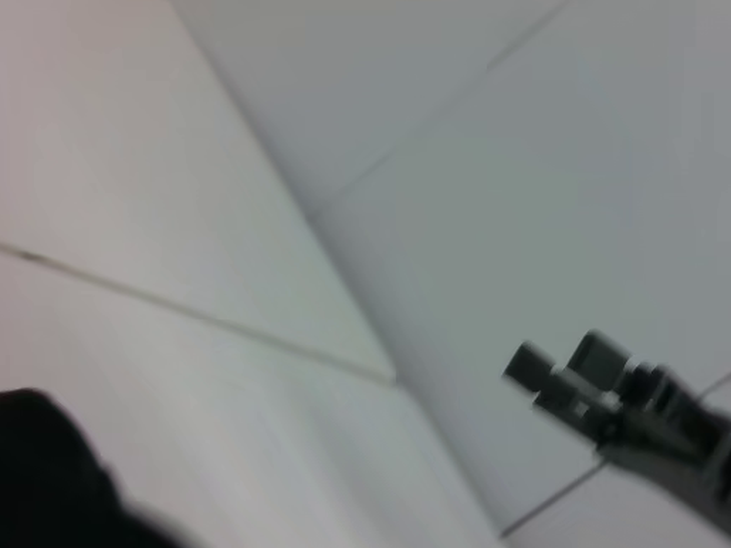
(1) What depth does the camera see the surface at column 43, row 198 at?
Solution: around 45.2 cm
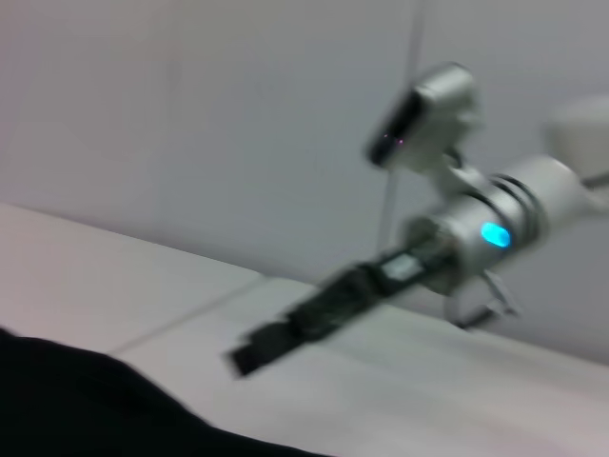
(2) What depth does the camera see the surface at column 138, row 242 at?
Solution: around 95.2 cm
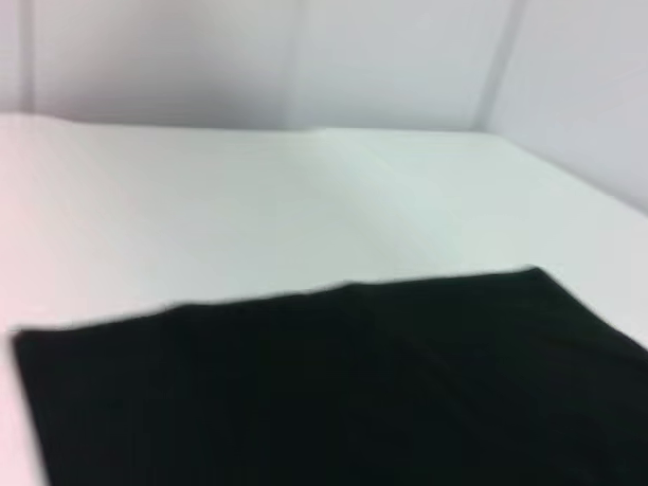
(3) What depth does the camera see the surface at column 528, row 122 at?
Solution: around 109.8 cm
